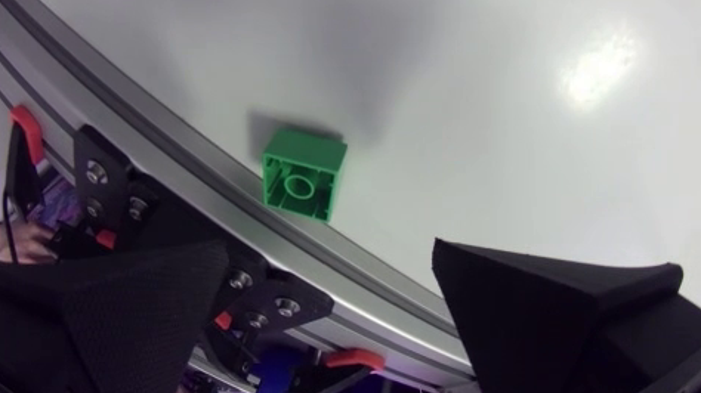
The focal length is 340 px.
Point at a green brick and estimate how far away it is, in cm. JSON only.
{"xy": [305, 175], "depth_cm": 13.9}
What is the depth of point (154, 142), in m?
0.146
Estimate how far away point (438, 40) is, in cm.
11.0
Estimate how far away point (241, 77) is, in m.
0.139
